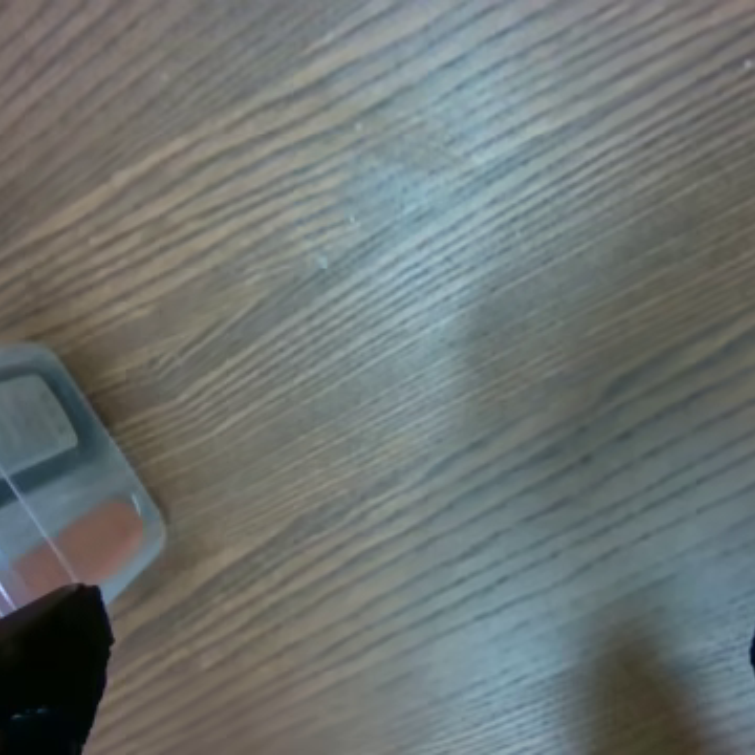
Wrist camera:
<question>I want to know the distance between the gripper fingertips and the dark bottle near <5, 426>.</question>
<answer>around 22.1 centimeters</answer>
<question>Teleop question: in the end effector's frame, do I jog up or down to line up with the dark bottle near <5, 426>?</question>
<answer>down</answer>
